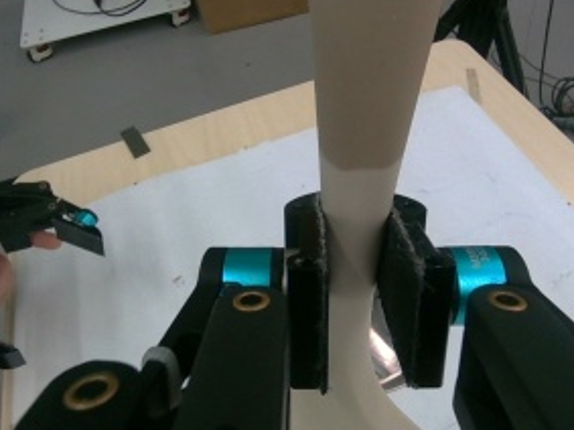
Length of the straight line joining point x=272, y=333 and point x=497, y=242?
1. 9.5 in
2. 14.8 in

2

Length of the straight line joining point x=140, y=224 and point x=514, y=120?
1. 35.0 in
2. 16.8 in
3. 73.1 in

2

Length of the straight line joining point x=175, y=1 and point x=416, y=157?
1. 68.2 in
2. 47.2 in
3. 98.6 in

1

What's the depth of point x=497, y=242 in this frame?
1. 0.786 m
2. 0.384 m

2

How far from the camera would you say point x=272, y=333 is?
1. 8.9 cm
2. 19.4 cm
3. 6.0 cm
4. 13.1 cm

3

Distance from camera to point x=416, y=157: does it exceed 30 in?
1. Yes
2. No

2

